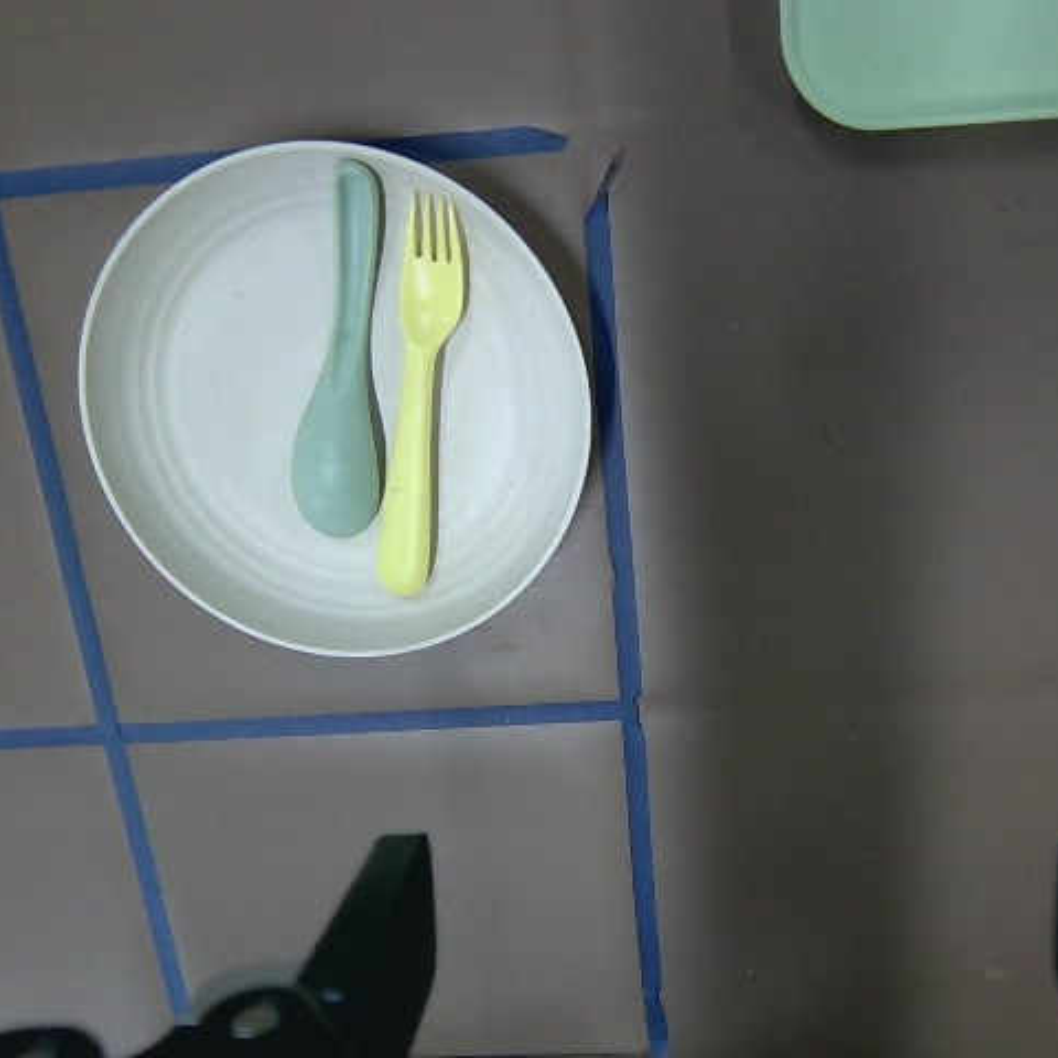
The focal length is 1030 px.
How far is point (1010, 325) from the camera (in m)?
0.405
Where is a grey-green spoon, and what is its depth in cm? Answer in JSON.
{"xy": [340, 375], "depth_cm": 41.2}
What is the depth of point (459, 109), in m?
0.386
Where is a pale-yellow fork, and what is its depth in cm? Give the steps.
Location: (419, 419)
Opposite edges: (406, 596), (442, 197)
Size in the image = √((442 - 406)² + (596 - 197)²) = 401 px
True size ≈ 16.3 cm
Distance = focal length × true size / size in the image = 1030 × 16.3 / 401 = 41.9 cm
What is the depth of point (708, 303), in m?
0.406
